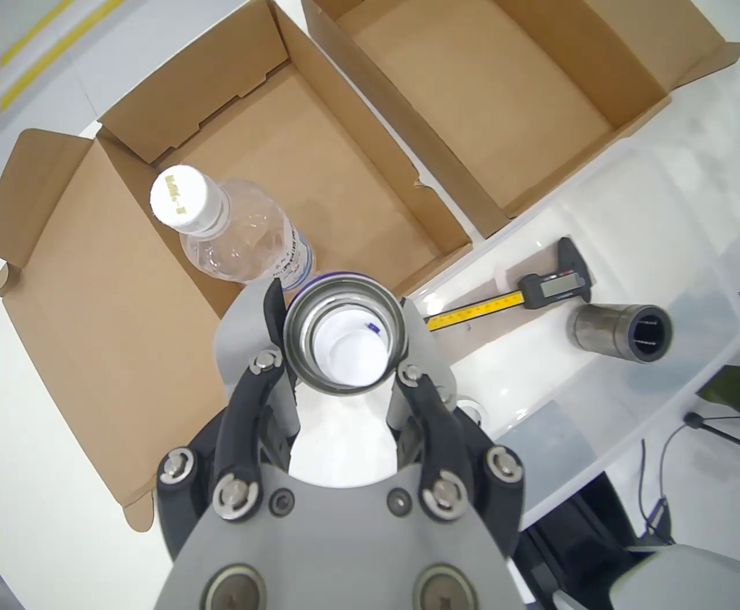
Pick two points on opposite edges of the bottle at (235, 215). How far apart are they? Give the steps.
Real span ≈ 6.4 cm
Edge pixels: (219, 278), (245, 180)
Apparent span = √((245 − 219)² + (278 − 180)²) = 101 px
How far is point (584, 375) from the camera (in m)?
0.289
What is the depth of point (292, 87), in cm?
30.6
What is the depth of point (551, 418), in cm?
27.5
